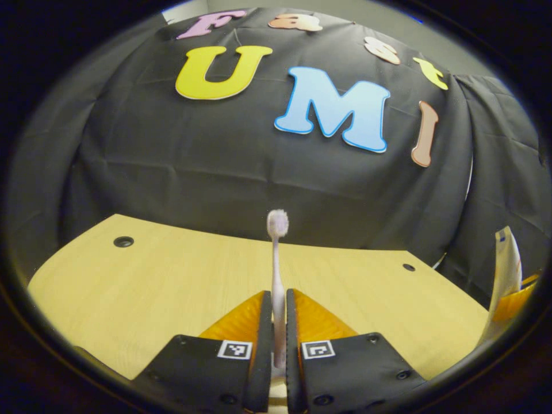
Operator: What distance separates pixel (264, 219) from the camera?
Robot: 609mm
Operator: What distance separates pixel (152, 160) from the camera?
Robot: 496mm
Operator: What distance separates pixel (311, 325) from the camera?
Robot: 82mm
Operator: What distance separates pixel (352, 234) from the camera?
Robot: 658mm
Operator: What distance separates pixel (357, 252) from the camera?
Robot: 609mm
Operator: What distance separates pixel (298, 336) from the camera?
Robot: 73mm
